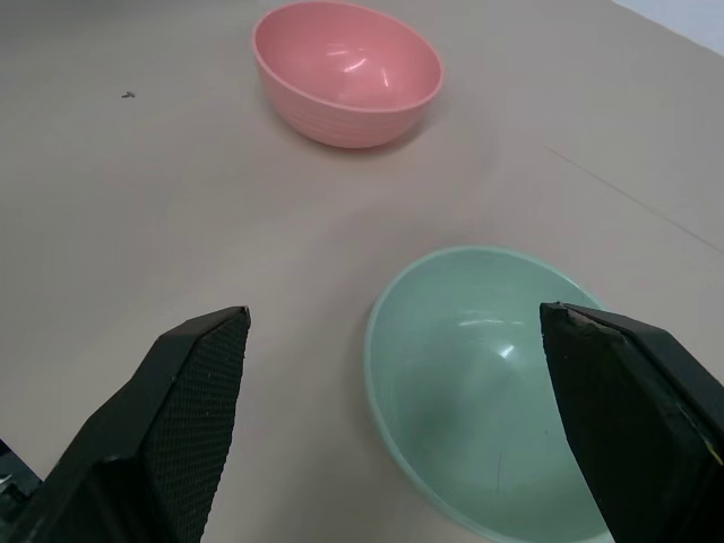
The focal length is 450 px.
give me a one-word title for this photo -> tableware
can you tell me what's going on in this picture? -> two black gripper fingers reach over a pale surface with a light green bowl close by and a pink bowl further back.
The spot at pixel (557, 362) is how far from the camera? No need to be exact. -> 0.09 m
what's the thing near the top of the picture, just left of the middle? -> a pink bowl
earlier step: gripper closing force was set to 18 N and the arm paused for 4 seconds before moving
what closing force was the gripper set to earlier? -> 18 N
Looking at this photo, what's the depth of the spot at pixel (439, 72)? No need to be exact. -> 0.31 m
